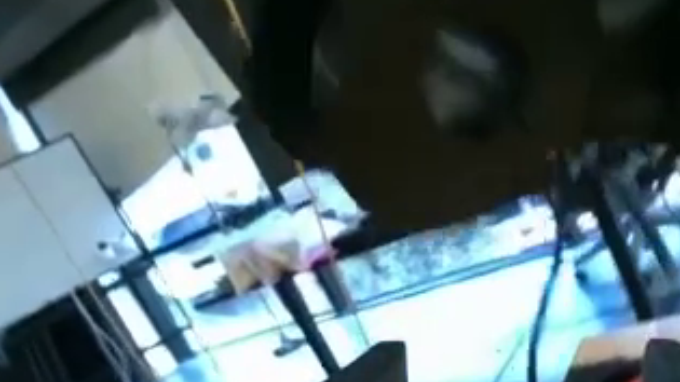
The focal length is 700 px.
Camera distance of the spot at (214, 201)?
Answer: 418.8 cm
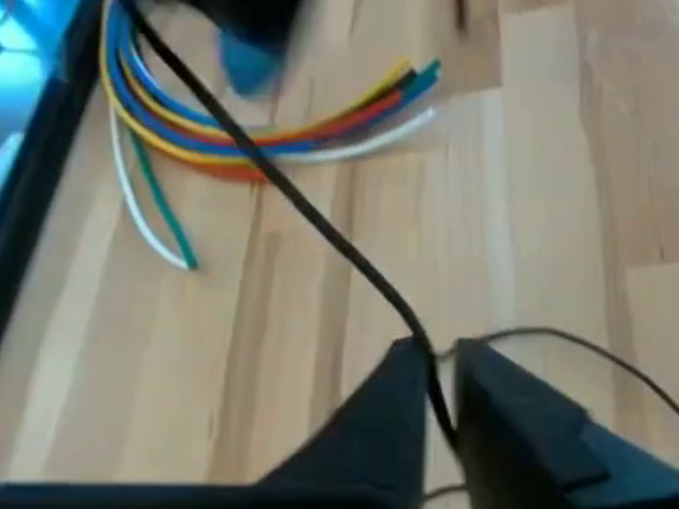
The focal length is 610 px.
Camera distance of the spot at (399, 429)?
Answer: 7.0 cm
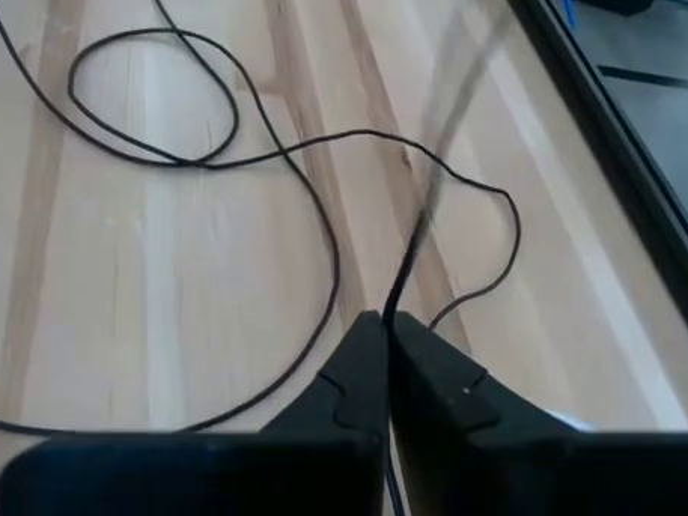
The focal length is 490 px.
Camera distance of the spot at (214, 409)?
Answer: 16.5 cm
